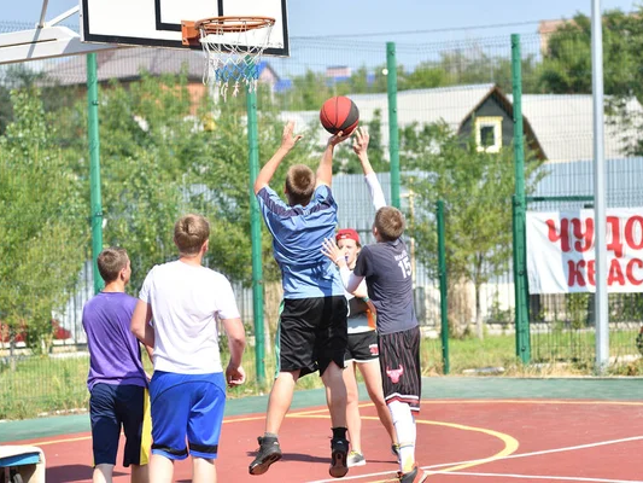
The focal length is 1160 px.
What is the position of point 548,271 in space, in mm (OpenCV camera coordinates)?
(3235, 422, 16581)

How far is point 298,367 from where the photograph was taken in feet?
26.9

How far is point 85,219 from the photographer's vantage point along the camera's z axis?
1494cm

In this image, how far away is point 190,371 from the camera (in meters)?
6.73

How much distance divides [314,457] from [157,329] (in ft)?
12.4

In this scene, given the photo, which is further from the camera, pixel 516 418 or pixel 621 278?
pixel 621 278

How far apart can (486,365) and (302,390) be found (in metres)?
3.36

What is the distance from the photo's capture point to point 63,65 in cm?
2497

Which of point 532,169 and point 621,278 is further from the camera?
point 532,169

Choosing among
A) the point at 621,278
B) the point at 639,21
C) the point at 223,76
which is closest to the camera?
the point at 223,76

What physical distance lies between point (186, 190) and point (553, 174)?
11278 mm

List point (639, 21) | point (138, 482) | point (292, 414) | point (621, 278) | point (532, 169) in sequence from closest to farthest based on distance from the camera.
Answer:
point (138, 482), point (292, 414), point (621, 278), point (532, 169), point (639, 21)

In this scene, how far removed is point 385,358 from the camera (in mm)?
8675

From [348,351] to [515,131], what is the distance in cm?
770

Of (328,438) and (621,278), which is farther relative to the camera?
(621,278)

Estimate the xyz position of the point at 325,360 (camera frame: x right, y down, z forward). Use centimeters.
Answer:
(3, 85, 833)

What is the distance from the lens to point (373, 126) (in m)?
45.1

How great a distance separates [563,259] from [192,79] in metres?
41.9

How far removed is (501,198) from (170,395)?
19.4 meters

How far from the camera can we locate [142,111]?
45.2 m

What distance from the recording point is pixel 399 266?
8.78 metres

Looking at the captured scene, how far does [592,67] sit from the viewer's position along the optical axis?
52.7 ft

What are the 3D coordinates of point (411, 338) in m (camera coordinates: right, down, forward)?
(0.68, 0.73, 8.75)
